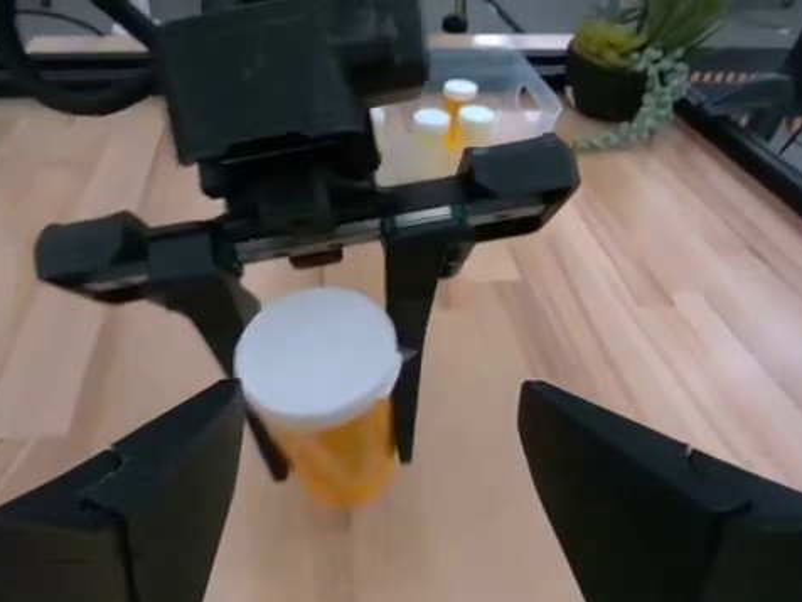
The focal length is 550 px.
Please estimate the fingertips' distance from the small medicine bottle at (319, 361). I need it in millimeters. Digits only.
49
